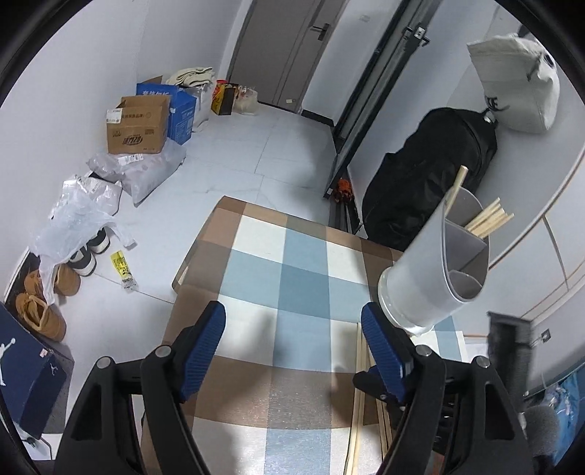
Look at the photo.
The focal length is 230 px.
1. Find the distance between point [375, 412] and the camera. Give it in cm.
18.5
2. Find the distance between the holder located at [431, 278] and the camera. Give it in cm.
20.5
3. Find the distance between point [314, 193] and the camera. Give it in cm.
117.4
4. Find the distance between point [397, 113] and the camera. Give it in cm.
87.1
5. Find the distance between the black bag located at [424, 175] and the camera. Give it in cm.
42.3
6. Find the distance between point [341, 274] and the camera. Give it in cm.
29.8
